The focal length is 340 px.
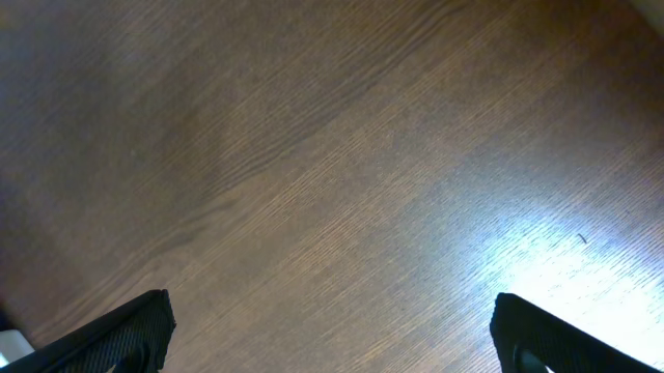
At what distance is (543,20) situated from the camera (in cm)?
28.8

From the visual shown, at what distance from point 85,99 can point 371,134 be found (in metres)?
0.271

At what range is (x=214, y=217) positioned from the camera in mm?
310

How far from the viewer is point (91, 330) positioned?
0.068m

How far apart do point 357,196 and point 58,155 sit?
0.287 meters

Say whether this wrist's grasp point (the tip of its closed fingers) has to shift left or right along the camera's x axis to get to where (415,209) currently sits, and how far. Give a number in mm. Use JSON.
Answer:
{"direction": "right", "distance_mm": 77}

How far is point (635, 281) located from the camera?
28.8 cm

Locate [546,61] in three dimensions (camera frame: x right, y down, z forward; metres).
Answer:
(0.188, -0.107, 0.288)

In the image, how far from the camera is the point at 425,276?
299 mm

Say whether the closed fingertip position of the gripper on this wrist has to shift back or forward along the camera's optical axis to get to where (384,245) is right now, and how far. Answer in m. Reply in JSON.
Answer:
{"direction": "forward", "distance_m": 0.206}

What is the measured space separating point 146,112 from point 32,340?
0.815 ft

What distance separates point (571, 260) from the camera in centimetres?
29.1

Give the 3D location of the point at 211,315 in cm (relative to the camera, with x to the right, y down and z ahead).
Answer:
(-11.0, 12.2, 31.3)

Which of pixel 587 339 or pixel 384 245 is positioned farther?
pixel 384 245

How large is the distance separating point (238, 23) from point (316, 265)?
9.14 inches

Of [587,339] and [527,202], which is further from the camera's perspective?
[527,202]

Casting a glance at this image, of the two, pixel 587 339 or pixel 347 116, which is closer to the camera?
pixel 587 339

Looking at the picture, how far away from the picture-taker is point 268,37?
0.303m

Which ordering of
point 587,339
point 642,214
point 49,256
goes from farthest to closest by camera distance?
point 49,256 > point 642,214 > point 587,339

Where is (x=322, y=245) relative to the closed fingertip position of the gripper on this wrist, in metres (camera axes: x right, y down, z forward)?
(-0.006, 0.019, 0.210)

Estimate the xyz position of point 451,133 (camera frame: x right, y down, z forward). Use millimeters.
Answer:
(108, -46, 295)

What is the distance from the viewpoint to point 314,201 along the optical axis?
30.4cm

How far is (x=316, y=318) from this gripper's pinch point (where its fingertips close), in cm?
22.9

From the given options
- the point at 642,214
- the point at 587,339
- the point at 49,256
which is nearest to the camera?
the point at 587,339

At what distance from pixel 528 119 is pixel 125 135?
1.201 ft

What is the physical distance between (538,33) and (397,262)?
0.234 m

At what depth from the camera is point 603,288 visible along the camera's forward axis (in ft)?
0.952
